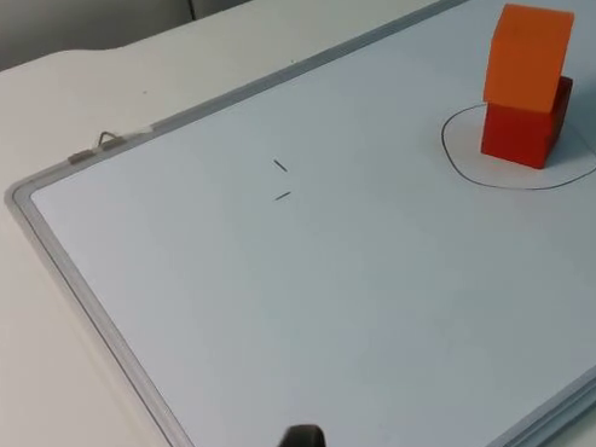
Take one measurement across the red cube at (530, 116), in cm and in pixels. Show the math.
Actual span: about 5.8 cm
Endpoints: (489, 105), (561, 125)
Span in pixels = sqrt((561 - 489)^2 + (125 - 105)^2) = 75 px
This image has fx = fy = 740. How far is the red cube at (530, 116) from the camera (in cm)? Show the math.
Depth = focal length * actual span / span in pixels = 740 * 5.8 / 75 = 57.2 cm
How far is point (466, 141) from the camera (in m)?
0.591
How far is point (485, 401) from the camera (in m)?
0.437
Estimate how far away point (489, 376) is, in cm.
44.8
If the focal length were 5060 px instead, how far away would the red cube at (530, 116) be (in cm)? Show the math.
Depth = focal length * actual span / span in pixels = 5060 * 5.8 / 75 = 391.3 cm
